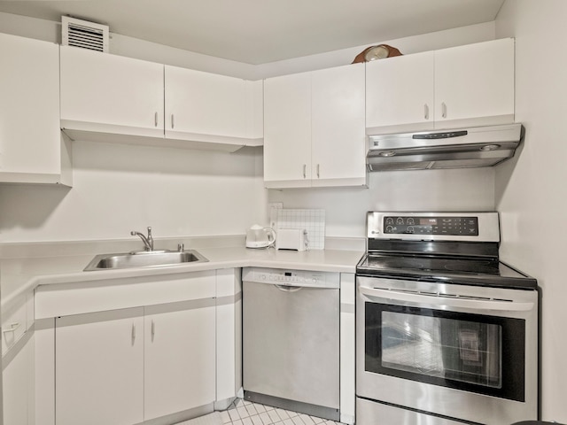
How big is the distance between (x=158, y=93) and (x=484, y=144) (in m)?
1.89

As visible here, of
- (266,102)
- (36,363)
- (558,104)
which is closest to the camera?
(558,104)

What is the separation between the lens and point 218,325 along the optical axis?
1812 millimetres

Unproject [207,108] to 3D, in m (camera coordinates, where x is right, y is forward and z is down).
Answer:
(-0.51, 2.06, -0.70)

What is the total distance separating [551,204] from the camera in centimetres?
121

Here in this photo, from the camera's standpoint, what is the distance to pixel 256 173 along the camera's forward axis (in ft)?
8.30

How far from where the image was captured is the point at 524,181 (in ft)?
4.83

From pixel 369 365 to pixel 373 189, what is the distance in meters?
1.16

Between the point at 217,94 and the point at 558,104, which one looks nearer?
the point at 558,104

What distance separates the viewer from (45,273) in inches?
58.1

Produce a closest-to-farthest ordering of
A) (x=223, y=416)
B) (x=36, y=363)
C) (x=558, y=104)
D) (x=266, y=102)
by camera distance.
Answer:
(x=558, y=104)
(x=36, y=363)
(x=223, y=416)
(x=266, y=102)

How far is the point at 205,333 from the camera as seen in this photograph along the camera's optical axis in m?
1.77

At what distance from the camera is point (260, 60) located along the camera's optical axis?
2.48m

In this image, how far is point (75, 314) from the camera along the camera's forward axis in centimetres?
150

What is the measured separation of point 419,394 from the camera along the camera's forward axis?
4.94ft

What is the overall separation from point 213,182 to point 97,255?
3.09 ft

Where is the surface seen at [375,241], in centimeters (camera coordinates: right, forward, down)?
(62, 208, 20)

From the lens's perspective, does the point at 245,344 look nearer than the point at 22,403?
No

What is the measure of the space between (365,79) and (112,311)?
1.97m

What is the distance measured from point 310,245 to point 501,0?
74.6 inches

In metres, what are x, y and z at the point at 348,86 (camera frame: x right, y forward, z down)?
(0.42, 1.97, -0.81)

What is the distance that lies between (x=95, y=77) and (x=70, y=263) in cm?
109

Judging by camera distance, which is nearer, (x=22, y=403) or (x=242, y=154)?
(x=22, y=403)
